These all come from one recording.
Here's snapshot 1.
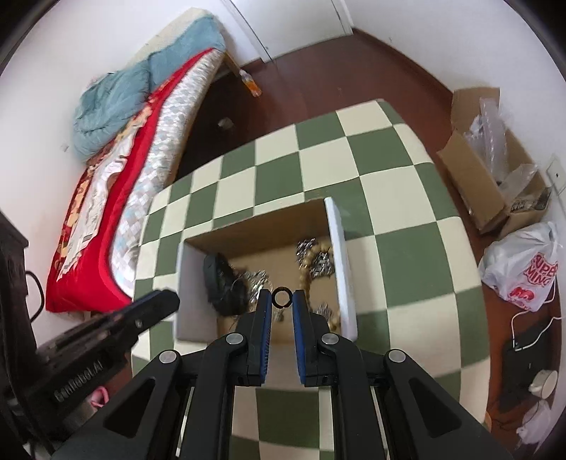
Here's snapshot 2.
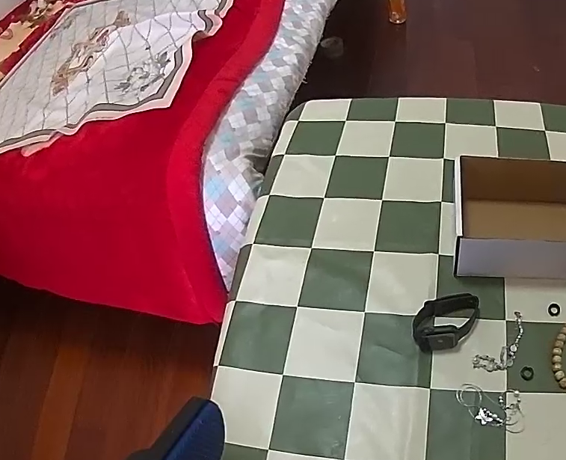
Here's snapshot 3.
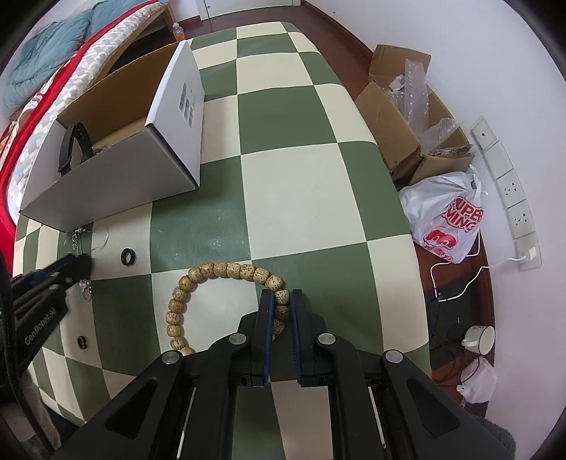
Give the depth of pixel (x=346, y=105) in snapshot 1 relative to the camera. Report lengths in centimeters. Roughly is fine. 92 cm
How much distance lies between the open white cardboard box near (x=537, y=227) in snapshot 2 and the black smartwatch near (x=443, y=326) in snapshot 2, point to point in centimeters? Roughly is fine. 19 cm
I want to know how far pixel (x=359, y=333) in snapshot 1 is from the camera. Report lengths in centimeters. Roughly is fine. 19 cm
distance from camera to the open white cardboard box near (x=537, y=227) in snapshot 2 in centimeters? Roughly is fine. 48 cm
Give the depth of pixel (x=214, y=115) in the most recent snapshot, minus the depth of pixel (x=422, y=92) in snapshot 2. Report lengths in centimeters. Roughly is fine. -123 cm
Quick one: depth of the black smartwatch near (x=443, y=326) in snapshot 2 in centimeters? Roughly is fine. 41 cm
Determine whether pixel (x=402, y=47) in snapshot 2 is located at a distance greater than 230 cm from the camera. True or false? false
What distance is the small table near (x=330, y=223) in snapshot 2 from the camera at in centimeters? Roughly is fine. 56 cm
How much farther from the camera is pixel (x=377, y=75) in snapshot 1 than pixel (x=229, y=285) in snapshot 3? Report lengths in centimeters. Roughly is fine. 79 cm
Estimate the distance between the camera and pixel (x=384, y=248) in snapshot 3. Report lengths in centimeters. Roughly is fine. 13 cm
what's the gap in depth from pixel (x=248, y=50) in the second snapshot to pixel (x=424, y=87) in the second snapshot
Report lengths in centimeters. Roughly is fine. 58 cm
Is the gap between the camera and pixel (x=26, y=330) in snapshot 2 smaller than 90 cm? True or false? false
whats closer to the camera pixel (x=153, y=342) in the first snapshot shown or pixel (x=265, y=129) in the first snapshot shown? pixel (x=153, y=342) in the first snapshot shown
